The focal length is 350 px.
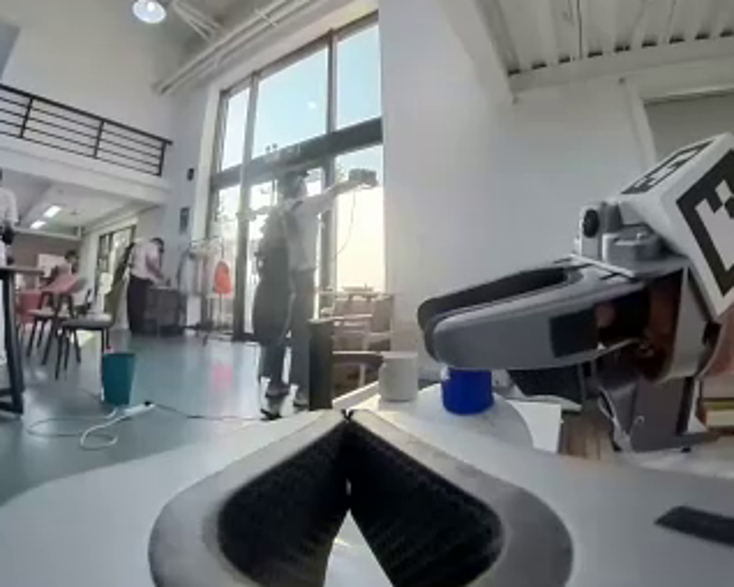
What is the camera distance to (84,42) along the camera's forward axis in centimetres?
398.0

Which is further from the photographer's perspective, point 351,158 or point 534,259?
point 351,158

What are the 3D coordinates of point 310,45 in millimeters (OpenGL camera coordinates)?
(-831, 3770, -4468)

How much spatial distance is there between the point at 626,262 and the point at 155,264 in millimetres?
6608

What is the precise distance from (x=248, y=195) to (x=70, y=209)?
13.303 feet

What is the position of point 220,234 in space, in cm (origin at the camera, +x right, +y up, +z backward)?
(-234.8, 91.2, -524.7)

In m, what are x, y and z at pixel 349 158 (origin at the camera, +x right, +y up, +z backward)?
(-0.204, 1.669, -4.096)

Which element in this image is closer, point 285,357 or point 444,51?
point 285,357

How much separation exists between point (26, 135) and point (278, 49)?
14.039 ft

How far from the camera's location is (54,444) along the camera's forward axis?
1.213 m

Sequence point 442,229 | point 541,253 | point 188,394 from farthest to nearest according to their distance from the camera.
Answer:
point 442,229, point 541,253, point 188,394

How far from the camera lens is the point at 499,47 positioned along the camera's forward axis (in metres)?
2.303

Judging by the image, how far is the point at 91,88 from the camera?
14.190 feet

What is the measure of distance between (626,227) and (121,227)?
8.252m

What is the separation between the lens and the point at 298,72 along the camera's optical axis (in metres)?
4.622

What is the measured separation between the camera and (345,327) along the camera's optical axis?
2.870m

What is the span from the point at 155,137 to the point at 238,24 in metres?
2.728

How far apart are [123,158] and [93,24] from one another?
8.487 ft

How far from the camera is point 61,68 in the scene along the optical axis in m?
3.798

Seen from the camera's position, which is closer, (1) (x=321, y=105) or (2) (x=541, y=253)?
(2) (x=541, y=253)

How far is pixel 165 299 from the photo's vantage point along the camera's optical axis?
5.319m

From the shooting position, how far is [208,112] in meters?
5.254

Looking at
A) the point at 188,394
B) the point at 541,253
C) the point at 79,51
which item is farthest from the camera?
the point at 79,51
